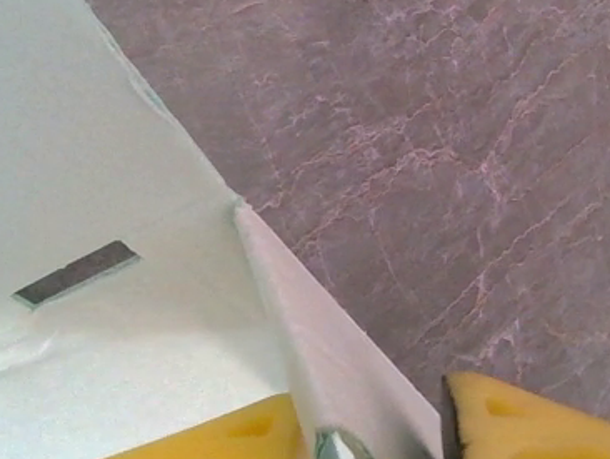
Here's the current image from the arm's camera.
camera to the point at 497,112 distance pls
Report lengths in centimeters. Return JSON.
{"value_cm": 24.0}

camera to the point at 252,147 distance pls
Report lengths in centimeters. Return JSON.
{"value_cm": 19.2}

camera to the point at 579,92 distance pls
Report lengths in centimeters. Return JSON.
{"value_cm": 26.2}

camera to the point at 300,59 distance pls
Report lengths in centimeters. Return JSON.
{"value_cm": 19.4}

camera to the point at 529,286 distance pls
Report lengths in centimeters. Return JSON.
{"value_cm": 27.0}

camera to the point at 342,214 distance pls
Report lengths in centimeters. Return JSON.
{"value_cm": 21.4}

